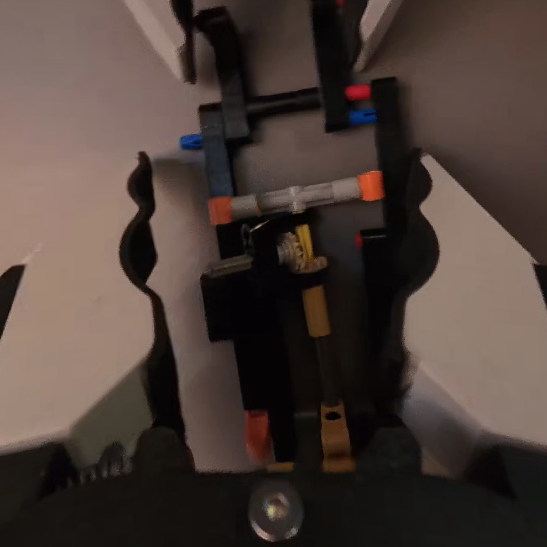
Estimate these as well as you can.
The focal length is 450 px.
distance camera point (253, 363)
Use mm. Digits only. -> 153
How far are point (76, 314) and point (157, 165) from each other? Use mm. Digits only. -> 84
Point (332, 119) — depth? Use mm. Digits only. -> 137
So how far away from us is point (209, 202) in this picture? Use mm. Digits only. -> 143
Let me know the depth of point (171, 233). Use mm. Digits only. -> 156
